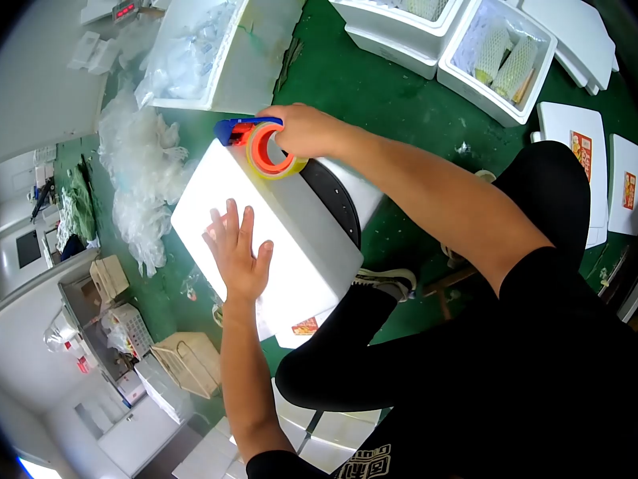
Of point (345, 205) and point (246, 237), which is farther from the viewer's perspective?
point (345, 205)

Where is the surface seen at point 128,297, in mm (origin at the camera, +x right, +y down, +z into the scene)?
(-1997, 607, 1944)

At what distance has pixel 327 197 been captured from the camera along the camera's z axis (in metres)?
0.496

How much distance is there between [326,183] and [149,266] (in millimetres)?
1338

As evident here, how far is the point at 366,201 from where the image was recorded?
0.504 meters

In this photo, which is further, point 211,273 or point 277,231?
point 211,273

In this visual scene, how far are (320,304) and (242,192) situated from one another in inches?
8.64

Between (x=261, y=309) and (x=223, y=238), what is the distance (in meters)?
0.153

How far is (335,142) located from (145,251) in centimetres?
148.1

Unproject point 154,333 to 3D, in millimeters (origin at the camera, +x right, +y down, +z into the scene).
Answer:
(-1794, 1018, 2083)

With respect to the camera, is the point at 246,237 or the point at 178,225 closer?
the point at 246,237

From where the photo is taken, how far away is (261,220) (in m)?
0.384

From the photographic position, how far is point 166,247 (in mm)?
1292

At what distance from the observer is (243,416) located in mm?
284

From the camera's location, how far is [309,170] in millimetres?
512

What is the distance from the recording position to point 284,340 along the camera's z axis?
102.3 centimetres

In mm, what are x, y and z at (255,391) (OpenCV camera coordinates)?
(-98, 232, 314)

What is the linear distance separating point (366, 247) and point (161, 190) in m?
0.998

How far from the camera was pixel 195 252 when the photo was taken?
18.86 inches

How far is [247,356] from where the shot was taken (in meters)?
0.341

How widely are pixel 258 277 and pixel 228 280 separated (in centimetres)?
6.0

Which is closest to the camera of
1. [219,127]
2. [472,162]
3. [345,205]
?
[219,127]

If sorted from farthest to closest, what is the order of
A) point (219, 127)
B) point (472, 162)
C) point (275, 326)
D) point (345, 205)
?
point (472, 162) → point (345, 205) → point (275, 326) → point (219, 127)
